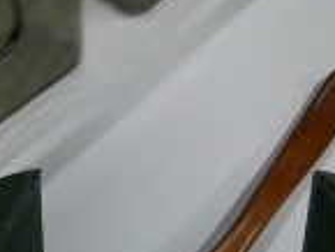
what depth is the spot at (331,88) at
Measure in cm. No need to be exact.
Somewhere near 21 centimeters.
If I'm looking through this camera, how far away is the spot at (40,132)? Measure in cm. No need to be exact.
Roughly 19 centimeters.
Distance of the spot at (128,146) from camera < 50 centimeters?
yes
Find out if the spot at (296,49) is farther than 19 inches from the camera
no
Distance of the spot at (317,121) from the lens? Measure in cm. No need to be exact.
Around 20 centimeters.
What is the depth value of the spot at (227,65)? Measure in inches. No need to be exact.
Depth: 9 inches.
